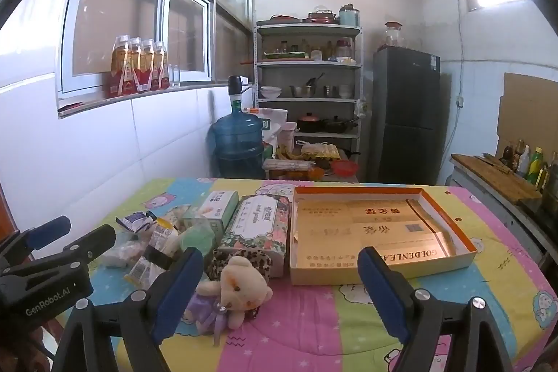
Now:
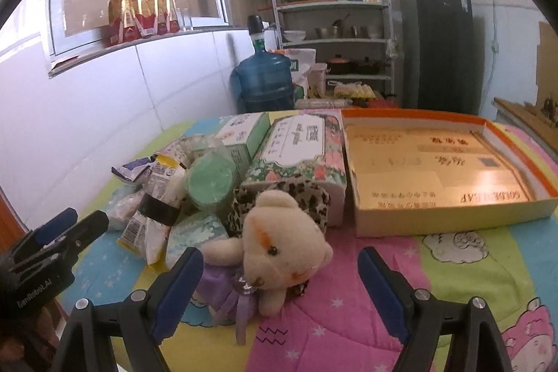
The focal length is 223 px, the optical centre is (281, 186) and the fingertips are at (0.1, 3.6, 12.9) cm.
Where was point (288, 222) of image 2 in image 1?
[246, 274]
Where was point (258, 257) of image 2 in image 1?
[229, 292]
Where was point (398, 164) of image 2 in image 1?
[331, 234]
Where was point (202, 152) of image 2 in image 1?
[191, 222]
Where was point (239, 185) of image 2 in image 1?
[217, 248]
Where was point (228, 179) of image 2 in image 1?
[209, 244]
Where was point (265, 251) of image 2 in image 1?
[233, 288]
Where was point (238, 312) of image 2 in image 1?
[215, 324]
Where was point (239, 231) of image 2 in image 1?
[216, 277]
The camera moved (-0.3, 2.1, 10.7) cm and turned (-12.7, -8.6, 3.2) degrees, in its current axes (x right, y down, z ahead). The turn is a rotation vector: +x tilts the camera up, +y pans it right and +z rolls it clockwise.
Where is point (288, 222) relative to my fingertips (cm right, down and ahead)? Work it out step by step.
Same point in image 1: (246, 274)
Lens distortion: small
Without the rotation = (246, 274) rotated by (12.7, 8.6, -3.2) degrees = (284, 221)
Disparity in x = 284 - 288 = -4 px, too small to triangulate
Depth ~ 12.1 cm
Right of the camera = (x - centre x) * depth / focal length = (288 - 281) * 12.1 / 223 = 0.4 cm
Down from the camera = (y - centre y) * depth / focal length = (222 - 186) * 12.1 / 223 = 2.0 cm
Offset = (right, down, depth) - fingertips = (0.4, 2.0, 12.1) - (0.1, 3.6, 12.9) = (0.3, -1.6, -0.8) cm
Is that point where the fingertips would close? no
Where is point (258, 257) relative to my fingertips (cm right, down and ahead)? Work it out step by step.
Same point in image 1: (229, 292)
Lens distortion: too large to triangulate
Depth ~ 11.6 cm
Right of the camera ~ -1.3 cm
Down from the camera ~ 3.9 cm
Offset = (right, down, depth) - fingertips = (-1.3, 3.9, 11.6) - (0.1, 3.6, 12.9) = (-1.4, 0.3, -1.3) cm
Is that point where the fingertips would close? yes
